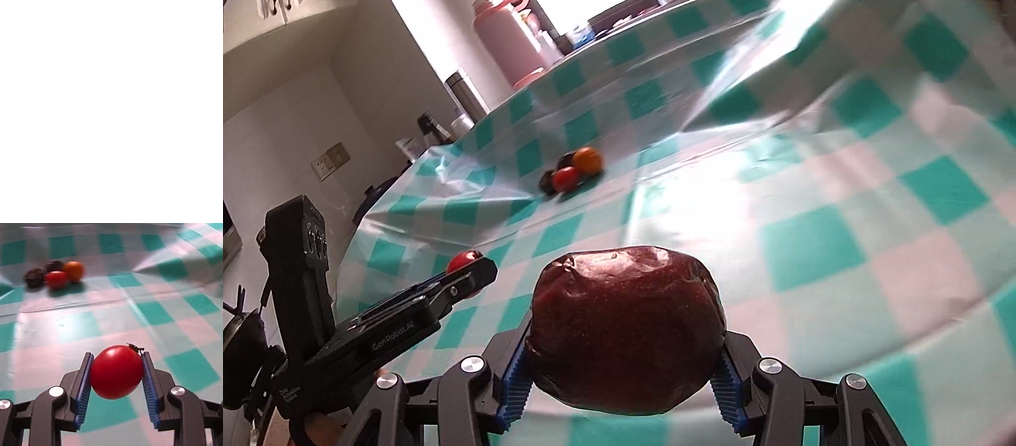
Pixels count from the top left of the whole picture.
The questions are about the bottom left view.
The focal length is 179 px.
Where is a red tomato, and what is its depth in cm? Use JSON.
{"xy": [116, 372], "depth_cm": 9.6}
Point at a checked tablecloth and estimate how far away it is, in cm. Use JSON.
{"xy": [148, 309], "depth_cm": 28.1}
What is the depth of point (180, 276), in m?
0.367
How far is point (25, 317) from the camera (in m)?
0.238
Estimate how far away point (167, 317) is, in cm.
26.7
